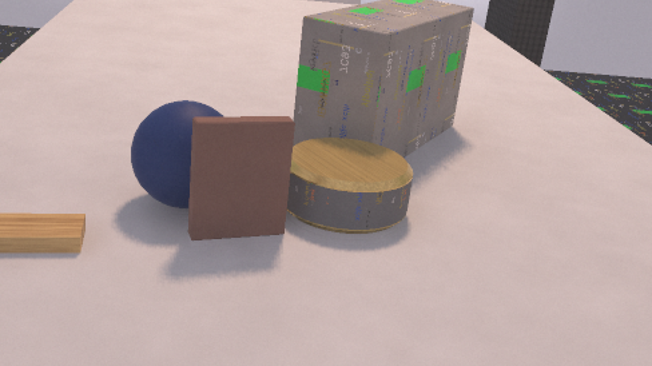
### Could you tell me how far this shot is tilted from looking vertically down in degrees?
67

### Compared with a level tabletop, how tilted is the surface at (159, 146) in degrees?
64

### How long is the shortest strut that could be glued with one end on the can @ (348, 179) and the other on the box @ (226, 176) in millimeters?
13

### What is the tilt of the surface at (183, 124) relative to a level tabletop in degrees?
37

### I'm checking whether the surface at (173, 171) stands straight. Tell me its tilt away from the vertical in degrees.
3

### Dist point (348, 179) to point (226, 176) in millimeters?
75

